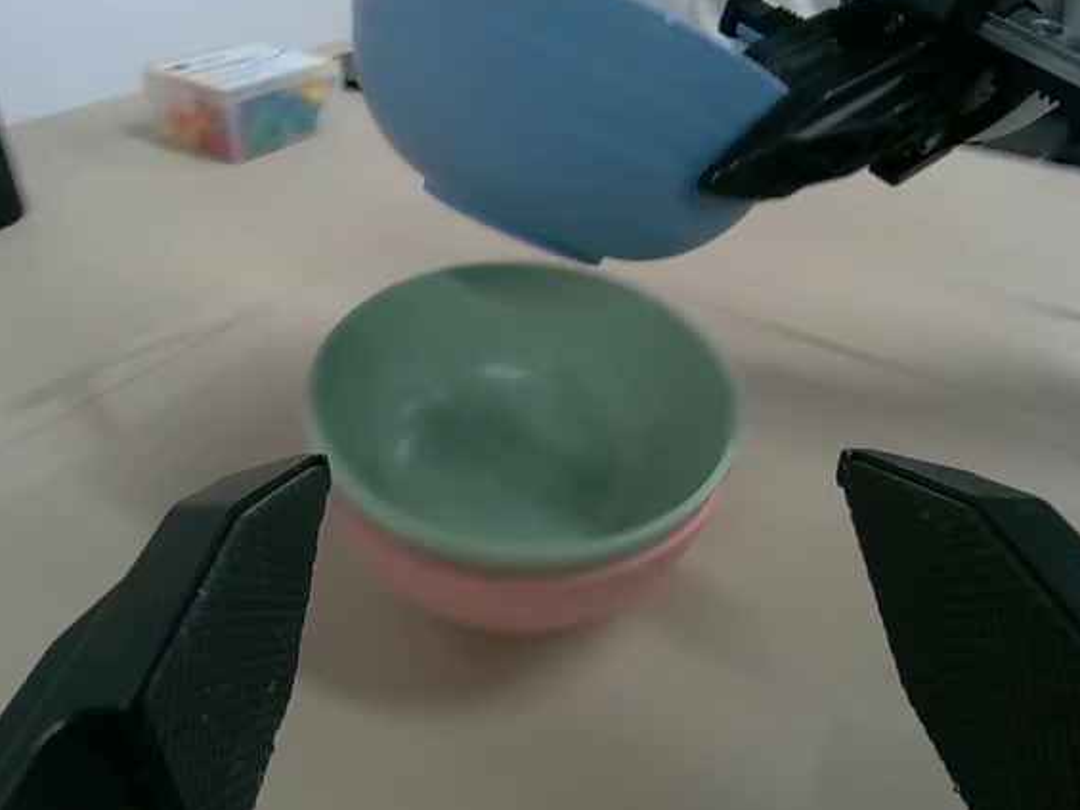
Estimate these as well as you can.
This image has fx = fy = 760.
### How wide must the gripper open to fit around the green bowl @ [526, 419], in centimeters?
It measures about 12.9 centimeters.

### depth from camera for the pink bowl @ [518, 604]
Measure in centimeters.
Depth: 21.2 centimeters.

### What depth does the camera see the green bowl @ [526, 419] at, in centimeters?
I'd say 30.1 centimeters.

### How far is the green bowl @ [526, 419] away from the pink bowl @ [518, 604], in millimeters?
Just about 103 millimeters.

